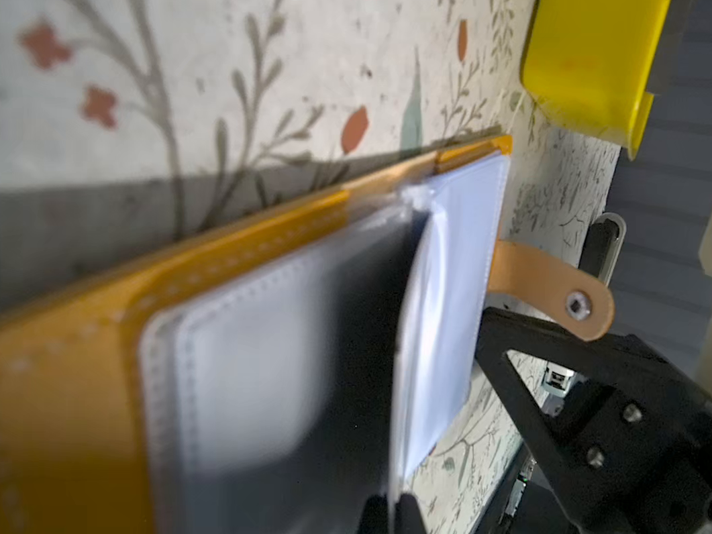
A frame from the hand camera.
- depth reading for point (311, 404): 0.086 m.
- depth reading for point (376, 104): 0.090 m.
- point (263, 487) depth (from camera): 0.078 m.
